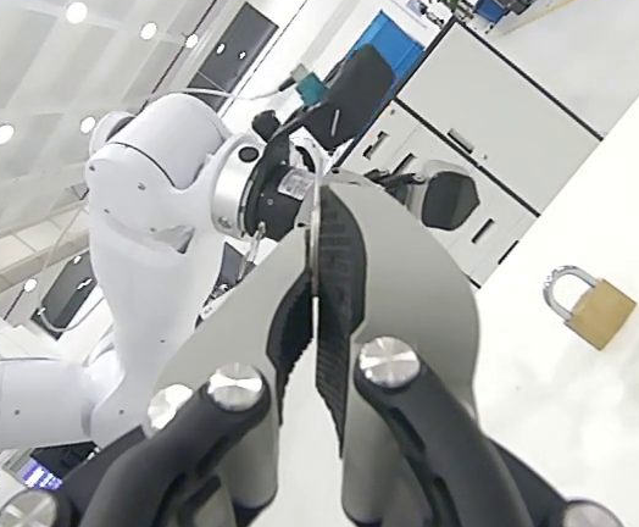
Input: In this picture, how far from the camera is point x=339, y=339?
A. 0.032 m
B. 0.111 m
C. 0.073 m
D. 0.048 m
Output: B.
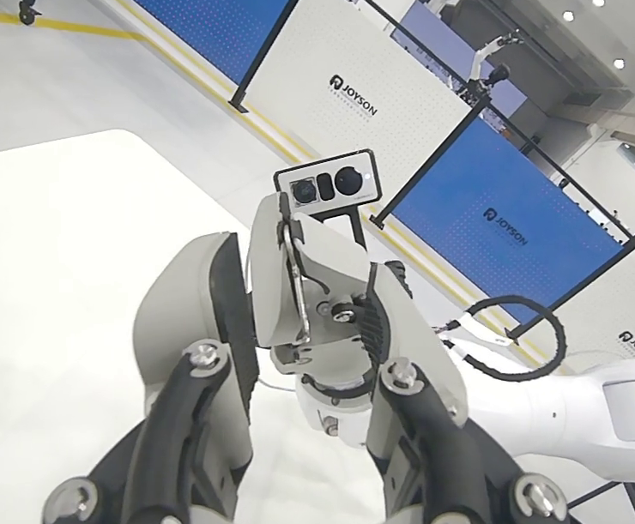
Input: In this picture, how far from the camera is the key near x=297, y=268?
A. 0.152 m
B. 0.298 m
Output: A.
